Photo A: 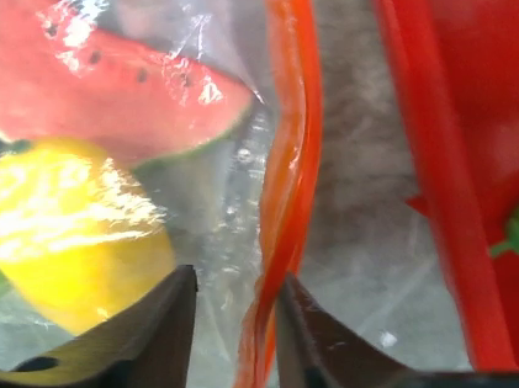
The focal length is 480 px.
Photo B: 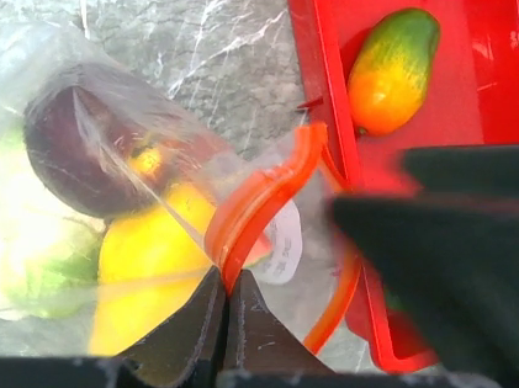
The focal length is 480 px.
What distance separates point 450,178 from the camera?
Around 22.2 cm
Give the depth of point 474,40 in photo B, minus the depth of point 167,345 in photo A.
37.0 cm
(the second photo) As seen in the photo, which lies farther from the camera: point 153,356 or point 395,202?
Point 395,202
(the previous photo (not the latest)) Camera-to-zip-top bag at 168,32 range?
Around 23.0 cm
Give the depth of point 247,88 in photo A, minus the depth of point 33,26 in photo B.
-11.6 cm
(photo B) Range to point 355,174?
Around 34.6 cm
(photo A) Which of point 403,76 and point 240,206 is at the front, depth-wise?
Point 403,76
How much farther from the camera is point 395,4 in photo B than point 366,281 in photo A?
19.0 cm
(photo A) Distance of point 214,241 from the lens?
Around 24.9 cm
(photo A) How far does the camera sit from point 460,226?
Around 17.0 cm
